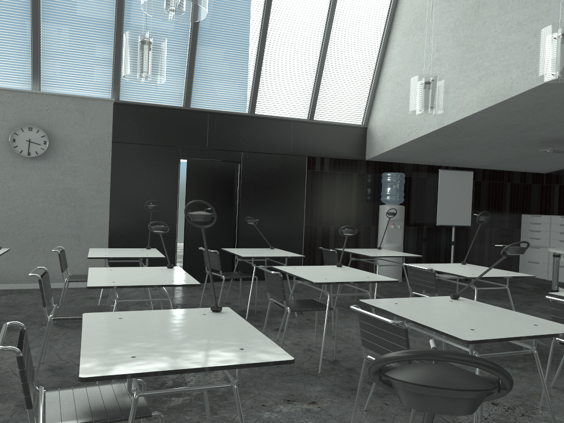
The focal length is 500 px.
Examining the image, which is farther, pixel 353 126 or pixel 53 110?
pixel 353 126

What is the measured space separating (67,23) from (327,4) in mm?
3653

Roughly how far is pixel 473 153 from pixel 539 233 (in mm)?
2384

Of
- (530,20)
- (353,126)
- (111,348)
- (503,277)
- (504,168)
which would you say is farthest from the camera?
(504,168)

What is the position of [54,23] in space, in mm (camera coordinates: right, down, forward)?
(-2918, -2409, 6390)

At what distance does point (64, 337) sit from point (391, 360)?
14.0 ft

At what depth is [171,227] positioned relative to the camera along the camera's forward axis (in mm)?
7214

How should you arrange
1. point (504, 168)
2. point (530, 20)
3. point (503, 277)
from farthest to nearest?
point (504, 168)
point (530, 20)
point (503, 277)

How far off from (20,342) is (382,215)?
676cm

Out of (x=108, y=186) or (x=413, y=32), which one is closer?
(x=108, y=186)

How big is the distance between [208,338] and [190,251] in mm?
5258

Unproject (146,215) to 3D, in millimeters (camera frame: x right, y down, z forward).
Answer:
(-1925, 64, 7087)

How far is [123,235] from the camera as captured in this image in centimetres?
698

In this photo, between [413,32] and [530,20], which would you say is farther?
[413,32]

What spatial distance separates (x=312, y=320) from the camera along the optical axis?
204 inches

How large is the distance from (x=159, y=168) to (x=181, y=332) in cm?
539

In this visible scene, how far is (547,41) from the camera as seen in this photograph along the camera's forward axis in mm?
3798

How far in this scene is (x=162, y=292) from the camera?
6.46 meters

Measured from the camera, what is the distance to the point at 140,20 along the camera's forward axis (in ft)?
22.0

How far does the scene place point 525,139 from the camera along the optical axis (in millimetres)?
7257

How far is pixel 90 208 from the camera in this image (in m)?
6.61

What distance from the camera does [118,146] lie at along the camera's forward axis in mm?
6935

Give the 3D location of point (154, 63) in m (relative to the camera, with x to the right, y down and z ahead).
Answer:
(-1.08, -1.26, 4.23)
